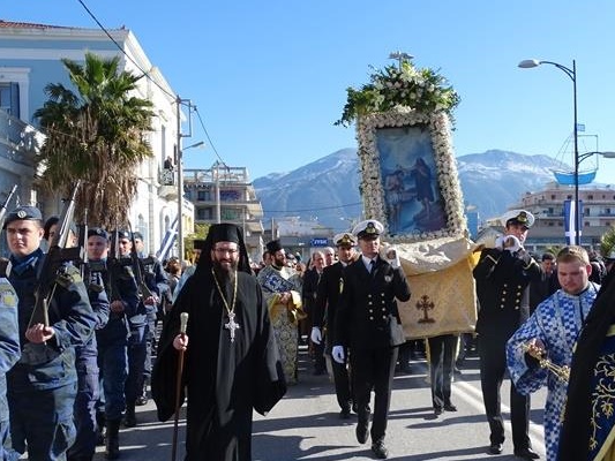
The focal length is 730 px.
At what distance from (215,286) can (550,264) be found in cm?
815

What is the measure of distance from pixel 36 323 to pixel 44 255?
0.67 meters

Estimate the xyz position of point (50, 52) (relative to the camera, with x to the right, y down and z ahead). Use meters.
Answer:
(-11.02, -7.65, 31.84)

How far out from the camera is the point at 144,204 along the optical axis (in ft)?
125

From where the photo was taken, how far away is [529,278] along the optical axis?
6947mm

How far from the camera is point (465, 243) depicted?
973cm

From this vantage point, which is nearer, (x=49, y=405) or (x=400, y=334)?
(x=49, y=405)

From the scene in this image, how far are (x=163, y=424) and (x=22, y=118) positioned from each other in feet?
84.7

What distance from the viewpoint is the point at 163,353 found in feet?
17.5

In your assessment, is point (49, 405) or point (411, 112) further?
point (411, 112)

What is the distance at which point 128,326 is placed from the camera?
777cm

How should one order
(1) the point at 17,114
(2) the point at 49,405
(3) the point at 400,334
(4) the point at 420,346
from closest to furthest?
(2) the point at 49,405 → (3) the point at 400,334 → (4) the point at 420,346 → (1) the point at 17,114

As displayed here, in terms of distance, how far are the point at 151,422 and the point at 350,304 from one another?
2.86m

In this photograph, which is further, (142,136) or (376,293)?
(142,136)

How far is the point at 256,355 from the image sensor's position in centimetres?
541

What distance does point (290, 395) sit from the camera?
386 inches

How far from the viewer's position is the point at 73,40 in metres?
32.5

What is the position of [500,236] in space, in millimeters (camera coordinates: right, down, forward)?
(1954, 65, 7271)

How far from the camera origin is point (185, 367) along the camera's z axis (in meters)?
5.37

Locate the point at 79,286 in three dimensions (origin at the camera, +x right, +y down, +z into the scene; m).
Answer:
(-1.64, 0.40, 5.34)

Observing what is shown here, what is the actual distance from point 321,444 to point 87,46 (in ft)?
96.8

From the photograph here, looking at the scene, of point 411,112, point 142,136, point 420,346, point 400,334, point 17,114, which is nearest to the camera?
point 400,334

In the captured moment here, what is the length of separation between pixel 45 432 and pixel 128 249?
4125mm
